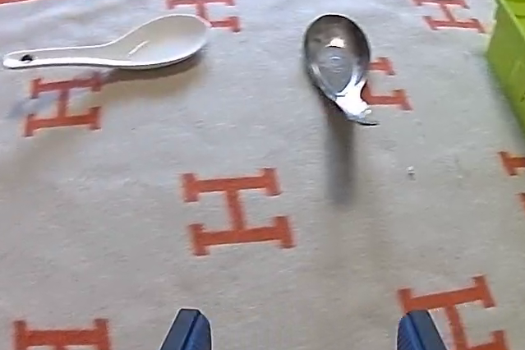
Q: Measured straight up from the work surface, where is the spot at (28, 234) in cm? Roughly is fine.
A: 0 cm
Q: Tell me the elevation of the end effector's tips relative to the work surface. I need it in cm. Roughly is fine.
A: 8 cm
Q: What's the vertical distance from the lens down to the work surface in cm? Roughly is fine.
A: 21 cm
